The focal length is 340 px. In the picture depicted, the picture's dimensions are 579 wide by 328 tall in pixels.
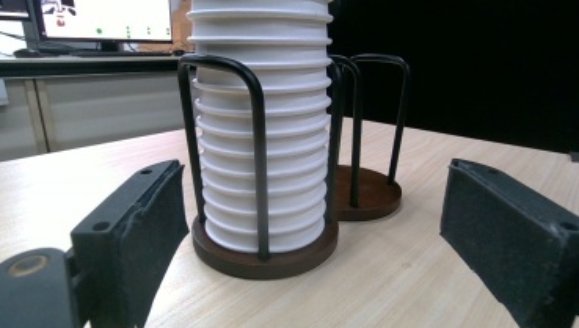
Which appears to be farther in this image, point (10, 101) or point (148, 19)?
point (148, 19)

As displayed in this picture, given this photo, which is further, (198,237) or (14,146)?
(14,146)

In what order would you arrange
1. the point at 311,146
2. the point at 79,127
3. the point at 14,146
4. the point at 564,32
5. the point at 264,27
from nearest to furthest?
the point at 264,27, the point at 311,146, the point at 564,32, the point at 14,146, the point at 79,127

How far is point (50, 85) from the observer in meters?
1.241

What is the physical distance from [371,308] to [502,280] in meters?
0.125

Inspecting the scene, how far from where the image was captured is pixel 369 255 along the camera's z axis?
0.784 feet

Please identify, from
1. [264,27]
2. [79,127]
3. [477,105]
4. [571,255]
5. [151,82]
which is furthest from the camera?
[151,82]

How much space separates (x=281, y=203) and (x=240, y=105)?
63 mm

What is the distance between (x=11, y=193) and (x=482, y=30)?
119.2 cm

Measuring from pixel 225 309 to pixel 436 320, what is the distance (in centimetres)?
11.3

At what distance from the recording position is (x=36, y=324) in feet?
0.154

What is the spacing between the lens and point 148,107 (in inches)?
60.50

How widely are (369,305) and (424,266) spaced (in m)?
0.058

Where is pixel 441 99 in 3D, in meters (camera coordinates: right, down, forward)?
(0.514, -0.218, 1.161)

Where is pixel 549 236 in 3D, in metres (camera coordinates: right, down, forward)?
(0.049, 0.014, 0.065)

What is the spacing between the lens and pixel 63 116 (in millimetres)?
1300

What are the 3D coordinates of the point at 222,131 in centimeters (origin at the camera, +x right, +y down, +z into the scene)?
(-3.9, -1.9, 19.4)

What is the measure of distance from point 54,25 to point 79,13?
0.123 meters

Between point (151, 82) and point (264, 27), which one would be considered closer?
point (264, 27)

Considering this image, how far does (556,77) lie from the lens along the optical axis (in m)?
0.931

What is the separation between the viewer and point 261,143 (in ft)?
0.590

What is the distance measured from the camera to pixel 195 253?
0.772 ft

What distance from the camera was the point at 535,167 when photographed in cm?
42.4
